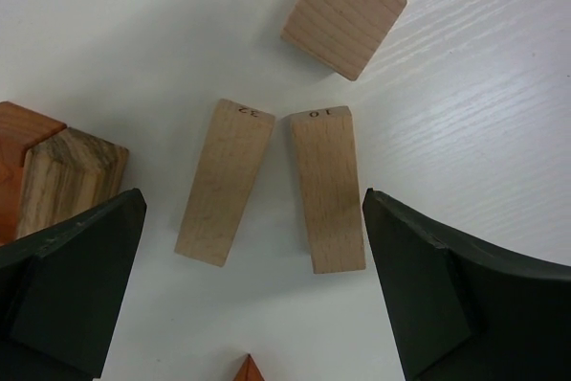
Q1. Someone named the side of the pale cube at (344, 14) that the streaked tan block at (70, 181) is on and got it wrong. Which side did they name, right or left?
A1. Right.

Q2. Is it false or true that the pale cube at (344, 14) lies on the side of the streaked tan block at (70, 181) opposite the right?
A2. False.

